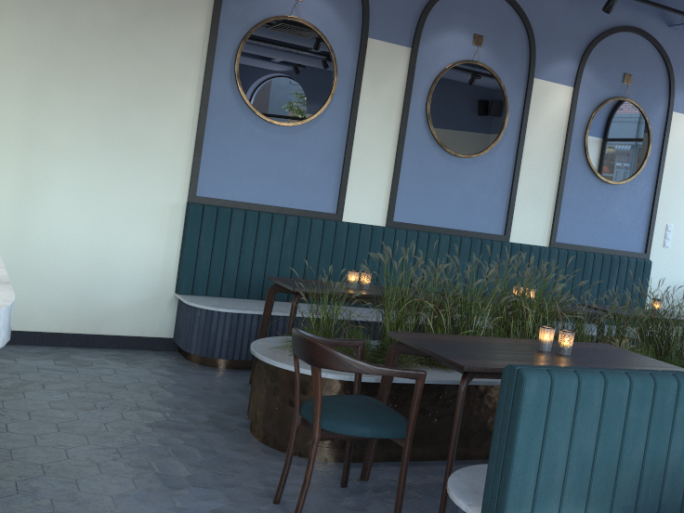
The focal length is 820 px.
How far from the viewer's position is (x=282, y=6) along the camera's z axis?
21.0 feet

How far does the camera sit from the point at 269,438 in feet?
14.6

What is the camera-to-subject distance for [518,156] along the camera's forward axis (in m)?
7.49

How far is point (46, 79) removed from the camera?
5786mm

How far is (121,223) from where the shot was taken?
6.13m

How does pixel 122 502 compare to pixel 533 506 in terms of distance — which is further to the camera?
pixel 122 502

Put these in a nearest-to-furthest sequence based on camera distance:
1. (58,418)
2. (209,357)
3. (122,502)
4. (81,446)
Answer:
(122,502) < (81,446) < (58,418) < (209,357)

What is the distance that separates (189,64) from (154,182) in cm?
92

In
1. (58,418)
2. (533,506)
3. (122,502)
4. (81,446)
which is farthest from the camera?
(58,418)

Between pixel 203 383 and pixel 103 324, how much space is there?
108cm

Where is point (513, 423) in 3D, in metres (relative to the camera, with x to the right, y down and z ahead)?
(0.52, 0.51, 2.52)

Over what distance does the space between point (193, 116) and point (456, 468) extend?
3.31 metres

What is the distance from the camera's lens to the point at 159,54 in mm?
6074

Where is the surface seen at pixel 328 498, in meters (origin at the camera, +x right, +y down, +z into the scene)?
(-0.06, 1.11, 3.83)

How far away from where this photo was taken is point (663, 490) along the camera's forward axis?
2.80 metres

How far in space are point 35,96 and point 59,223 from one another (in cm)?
90

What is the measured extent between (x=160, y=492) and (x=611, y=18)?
6.27 metres

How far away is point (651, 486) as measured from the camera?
2.77 meters

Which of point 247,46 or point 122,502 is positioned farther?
point 247,46

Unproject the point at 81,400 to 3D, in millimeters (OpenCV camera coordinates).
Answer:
(-1498, 824, 4836)

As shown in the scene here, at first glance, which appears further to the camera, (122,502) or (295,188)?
(295,188)

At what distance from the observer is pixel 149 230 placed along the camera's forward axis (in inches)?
245

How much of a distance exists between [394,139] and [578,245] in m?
2.27
